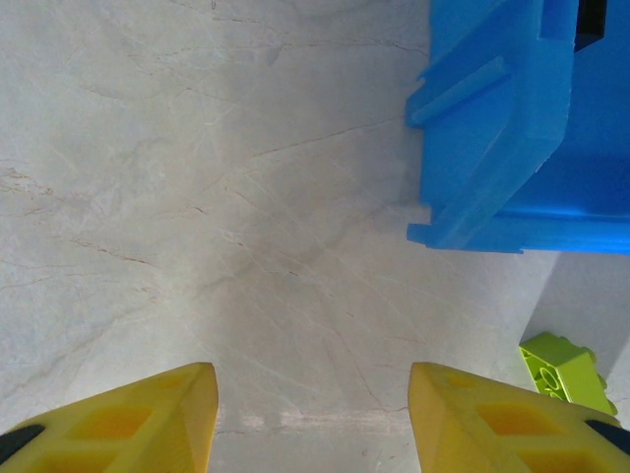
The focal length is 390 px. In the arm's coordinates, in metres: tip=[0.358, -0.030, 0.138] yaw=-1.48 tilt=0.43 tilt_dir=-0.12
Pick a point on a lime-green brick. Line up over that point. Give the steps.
Lime-green brick: at (561, 367)
Spot straight below the gripper: (289, 295)
Gap right in the image ≈ 0.135 m
Gap up in the image ≈ -0.034 m
Image right, in the arm's axes = (cos(yaw), sin(yaw)) = (cos(-1.48), sin(-1.48)) = (0.091, -0.996)
Image up, in the arm's axes = (-sin(yaw), cos(yaw)) = (0.996, 0.091)
Move = gap right · image right + gap up · image up = 0.135 · (0.091, -0.996) + (-0.034) · (0.996, 0.091) = (-0.022, -0.138) m
Target = tip + move = (0.358, -0.030) + (-0.022, -0.138) = (0.336, -0.168) m
Distance to move = √((-0.022)² + (-0.138)²) = 0.140 m
Lined up before moving (within 0.02 m)? 0.140 ≥ 0.02, so no
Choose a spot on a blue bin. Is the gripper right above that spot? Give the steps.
Blue bin: at (524, 113)
Spot straight below the gripper: (289, 295)
Gap right in the image ≈ 0.064 m
Gap up in the image ≈ 0.070 m
Image right, in the arm's axes = (cos(yaw), sin(yaw)) = (cos(-1.48), sin(-1.48)) = (0.091, -0.996)
Image up, in the arm's axes = (-sin(yaw), cos(yaw)) = (0.996, 0.091)
Move = gap right · image right + gap up · image up = 0.064 · (0.091, -0.996) + 0.070 · (0.996, 0.091) = (0.076, -0.057) m
Target = tip + move = (0.358, -0.030) + (0.076, -0.057) = (0.434, -0.087) m
Distance to move = √(0.076² + (-0.057)²) = 0.095 m
Lined up (within 0.02 m)? 0.095 ≥ 0.02, so no
